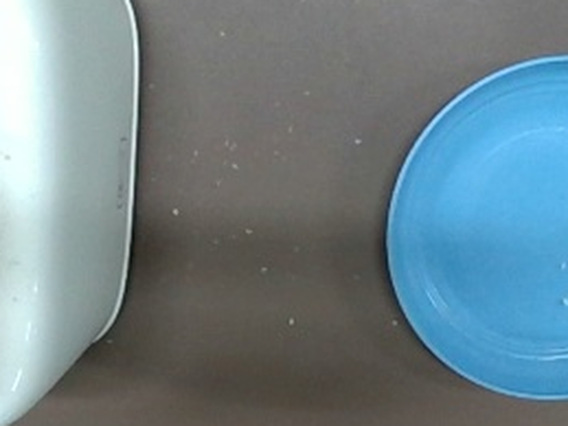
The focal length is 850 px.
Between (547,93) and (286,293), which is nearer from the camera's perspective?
(547,93)

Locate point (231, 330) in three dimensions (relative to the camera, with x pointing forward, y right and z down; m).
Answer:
(0.518, -0.032, 0.072)

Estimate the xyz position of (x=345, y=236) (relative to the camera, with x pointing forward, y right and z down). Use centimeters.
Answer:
(50.5, 3.7, 1.4)

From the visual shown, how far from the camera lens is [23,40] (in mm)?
337

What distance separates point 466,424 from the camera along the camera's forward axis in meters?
0.522

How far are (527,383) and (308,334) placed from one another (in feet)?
0.443

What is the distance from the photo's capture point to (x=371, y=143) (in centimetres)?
49.6

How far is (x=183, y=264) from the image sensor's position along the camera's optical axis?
0.512m

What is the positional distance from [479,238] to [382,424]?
0.132m

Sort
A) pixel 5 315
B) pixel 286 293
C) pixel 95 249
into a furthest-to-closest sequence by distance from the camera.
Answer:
pixel 286 293
pixel 95 249
pixel 5 315

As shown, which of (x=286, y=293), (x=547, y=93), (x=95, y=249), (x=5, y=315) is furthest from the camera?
(x=286, y=293)

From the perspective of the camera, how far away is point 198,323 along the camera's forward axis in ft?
1.699

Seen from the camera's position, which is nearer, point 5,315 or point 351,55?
point 5,315

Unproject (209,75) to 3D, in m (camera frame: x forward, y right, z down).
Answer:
(0.493, -0.042, -0.077)

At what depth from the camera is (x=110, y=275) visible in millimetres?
458

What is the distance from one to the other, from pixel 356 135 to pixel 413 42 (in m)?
0.060

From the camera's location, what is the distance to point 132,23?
472 millimetres

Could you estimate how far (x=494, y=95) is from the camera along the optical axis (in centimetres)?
47.6

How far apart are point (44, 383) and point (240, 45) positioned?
0.220 m

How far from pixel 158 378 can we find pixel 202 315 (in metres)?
0.050

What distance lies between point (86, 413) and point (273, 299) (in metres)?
0.140

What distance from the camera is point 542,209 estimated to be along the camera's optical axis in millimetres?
493

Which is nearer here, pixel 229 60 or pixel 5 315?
pixel 5 315
